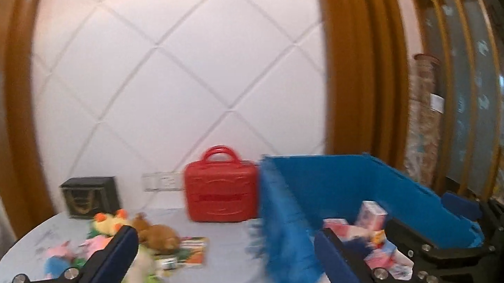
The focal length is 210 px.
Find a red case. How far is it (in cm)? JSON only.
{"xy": [222, 190], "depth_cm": 78.9}
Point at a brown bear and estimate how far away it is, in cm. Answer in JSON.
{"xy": [157, 236], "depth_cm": 62.6}
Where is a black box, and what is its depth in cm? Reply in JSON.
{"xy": [89, 196], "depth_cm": 80.9}
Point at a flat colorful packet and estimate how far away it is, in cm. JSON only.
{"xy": [196, 250], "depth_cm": 66.6}
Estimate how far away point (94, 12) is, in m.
0.67
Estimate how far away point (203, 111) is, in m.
0.87
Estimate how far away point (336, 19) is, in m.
0.66
